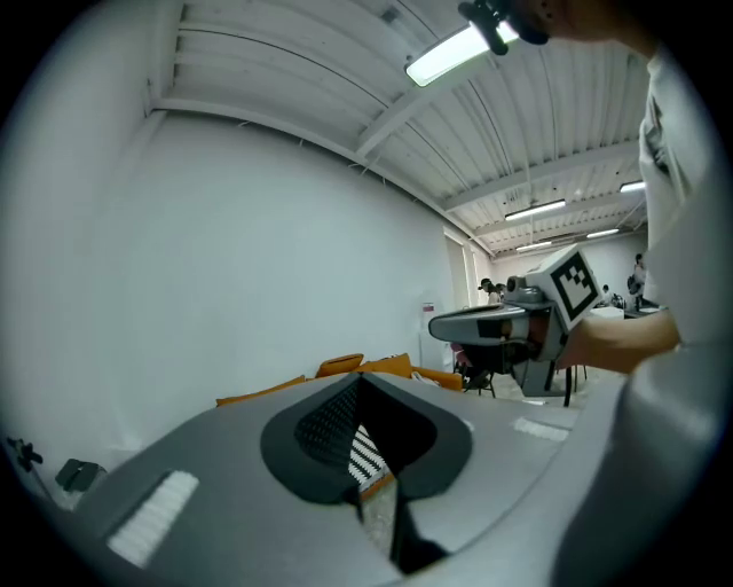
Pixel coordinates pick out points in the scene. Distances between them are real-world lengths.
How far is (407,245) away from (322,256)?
1.19 metres

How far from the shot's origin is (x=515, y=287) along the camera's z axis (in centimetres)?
17.5

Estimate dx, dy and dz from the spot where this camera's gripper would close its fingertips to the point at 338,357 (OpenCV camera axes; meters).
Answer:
(-0.241, 0.482, 1.227)

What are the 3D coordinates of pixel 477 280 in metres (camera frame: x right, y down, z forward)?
(2.834, -0.283, 4.013)

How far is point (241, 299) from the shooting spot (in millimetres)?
956

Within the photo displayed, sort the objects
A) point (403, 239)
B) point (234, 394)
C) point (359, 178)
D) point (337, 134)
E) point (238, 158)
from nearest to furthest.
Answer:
point (234, 394) < point (238, 158) < point (337, 134) < point (359, 178) < point (403, 239)

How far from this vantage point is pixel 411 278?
6.871 feet

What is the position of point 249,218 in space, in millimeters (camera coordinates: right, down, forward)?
(-832, -515, 1025)

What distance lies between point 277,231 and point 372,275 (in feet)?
3.09

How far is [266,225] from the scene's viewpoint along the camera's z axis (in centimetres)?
110.3

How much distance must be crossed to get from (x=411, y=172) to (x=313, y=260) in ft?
6.00

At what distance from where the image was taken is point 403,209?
2202 millimetres

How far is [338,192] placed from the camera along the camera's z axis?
5.077 feet

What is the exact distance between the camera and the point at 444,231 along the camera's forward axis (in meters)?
3.00

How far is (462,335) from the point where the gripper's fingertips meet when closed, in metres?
0.10

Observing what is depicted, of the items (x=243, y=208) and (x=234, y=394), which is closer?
(x=234, y=394)

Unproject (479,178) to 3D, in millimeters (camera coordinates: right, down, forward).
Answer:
(1641, -1657, 1997)

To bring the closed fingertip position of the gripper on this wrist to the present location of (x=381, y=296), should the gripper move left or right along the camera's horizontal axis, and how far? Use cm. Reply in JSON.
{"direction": "right", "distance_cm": 14.2}

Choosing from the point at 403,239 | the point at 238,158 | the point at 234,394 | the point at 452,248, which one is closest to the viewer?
the point at 234,394

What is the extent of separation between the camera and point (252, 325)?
3.222 ft

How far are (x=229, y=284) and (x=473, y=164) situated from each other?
2.92 metres

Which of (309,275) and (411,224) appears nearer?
(309,275)

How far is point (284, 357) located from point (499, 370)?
4.005 ft

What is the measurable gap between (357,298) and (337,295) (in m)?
0.21

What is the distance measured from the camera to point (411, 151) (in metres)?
1.66

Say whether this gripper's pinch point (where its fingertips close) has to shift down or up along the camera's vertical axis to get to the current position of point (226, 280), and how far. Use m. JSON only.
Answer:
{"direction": "up", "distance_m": 0.122}

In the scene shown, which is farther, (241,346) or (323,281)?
(323,281)
